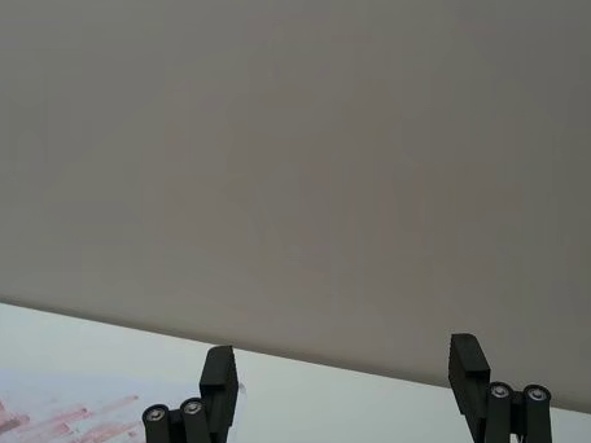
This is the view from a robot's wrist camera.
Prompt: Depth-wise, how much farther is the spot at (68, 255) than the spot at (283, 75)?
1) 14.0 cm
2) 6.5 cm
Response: 1

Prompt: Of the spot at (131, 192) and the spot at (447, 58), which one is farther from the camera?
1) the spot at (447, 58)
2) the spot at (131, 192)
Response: 2

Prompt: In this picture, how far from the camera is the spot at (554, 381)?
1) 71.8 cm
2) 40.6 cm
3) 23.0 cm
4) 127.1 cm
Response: 2

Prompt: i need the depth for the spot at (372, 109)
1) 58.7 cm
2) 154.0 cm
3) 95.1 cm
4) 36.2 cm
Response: 4

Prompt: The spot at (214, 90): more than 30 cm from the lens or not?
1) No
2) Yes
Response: 2

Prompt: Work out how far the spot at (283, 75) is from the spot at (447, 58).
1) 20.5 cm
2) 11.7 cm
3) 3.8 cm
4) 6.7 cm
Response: 2

